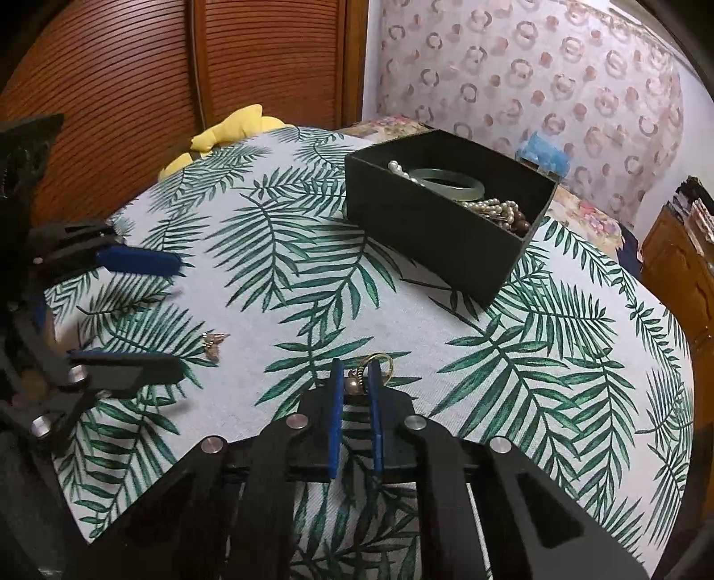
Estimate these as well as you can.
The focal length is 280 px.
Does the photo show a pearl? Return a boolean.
True
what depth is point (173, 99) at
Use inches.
I'd say 21.8 inches.
